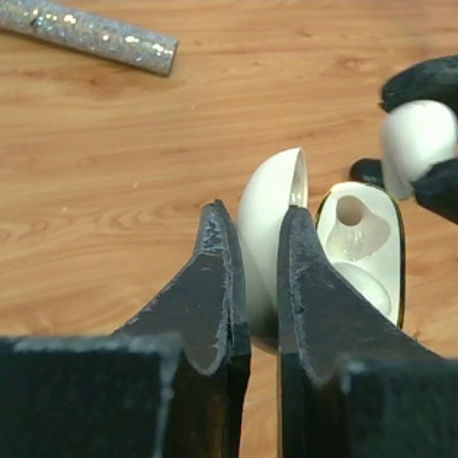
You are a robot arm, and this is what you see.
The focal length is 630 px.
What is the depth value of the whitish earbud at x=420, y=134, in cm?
Depth: 12.1 centimetres.

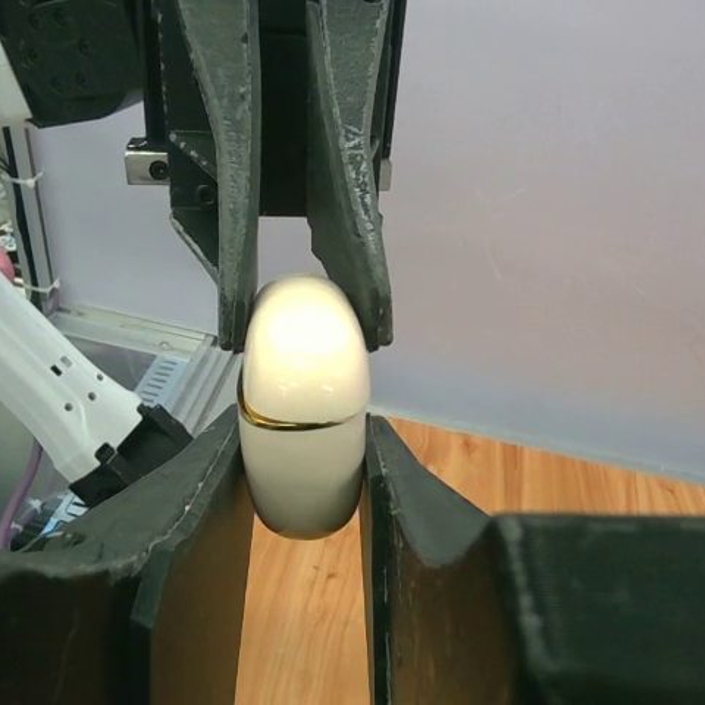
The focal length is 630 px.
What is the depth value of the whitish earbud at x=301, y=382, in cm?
Depth: 10.1 centimetres.

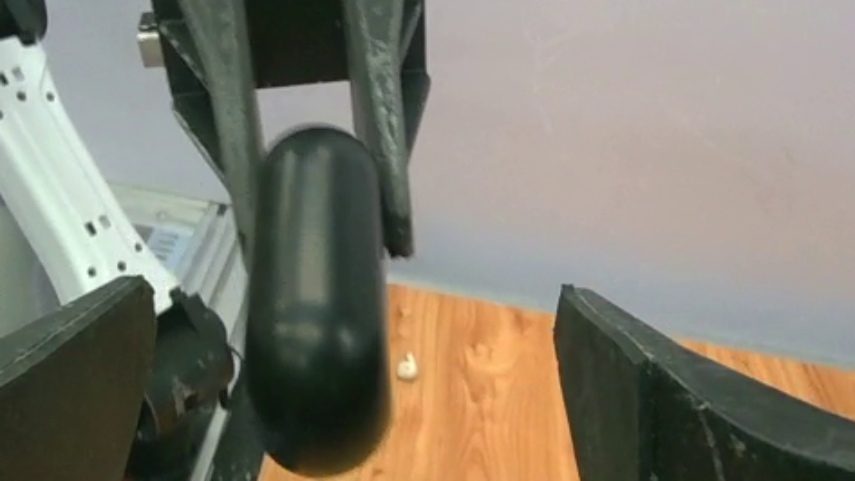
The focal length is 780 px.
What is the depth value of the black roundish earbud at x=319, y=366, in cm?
Depth: 11.3 centimetres.

